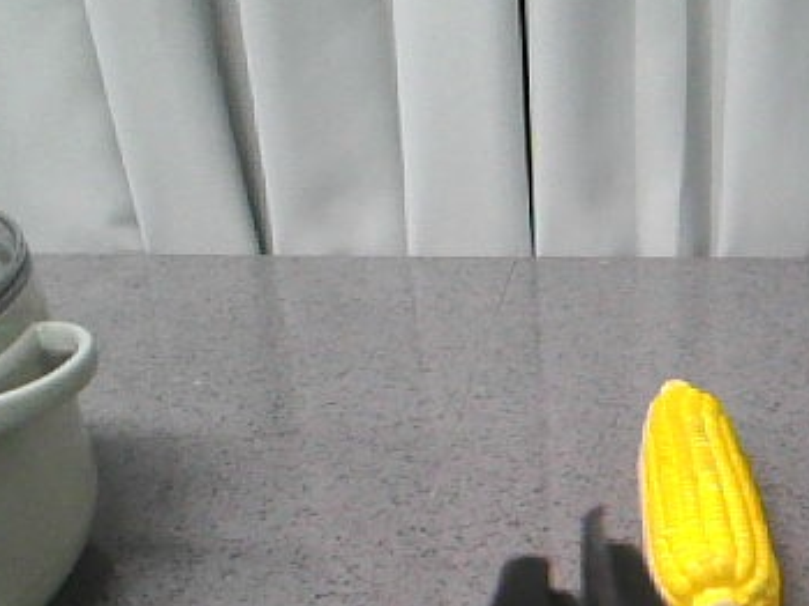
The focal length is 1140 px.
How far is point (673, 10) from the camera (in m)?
0.73
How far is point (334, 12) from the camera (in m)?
0.75
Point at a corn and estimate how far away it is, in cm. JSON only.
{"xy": [708, 544], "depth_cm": 41.0}
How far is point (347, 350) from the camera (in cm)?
67.9
